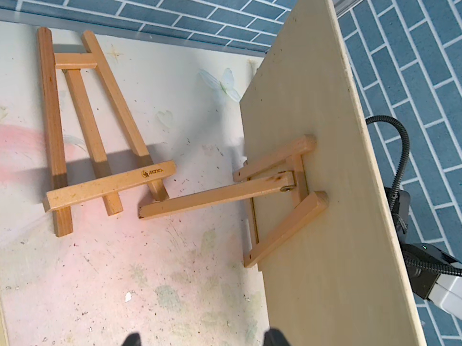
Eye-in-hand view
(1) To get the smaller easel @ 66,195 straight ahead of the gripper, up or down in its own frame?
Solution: down
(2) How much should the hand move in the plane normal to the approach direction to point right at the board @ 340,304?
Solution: 14.2 centimetres to the right, 19.4 centimetres down
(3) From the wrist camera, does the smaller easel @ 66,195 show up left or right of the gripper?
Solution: left
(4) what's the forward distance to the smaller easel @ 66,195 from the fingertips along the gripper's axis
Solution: 26.7 centimetres
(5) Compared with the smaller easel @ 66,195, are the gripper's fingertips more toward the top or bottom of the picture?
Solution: bottom
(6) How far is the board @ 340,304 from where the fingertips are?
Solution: 29.3 centimetres
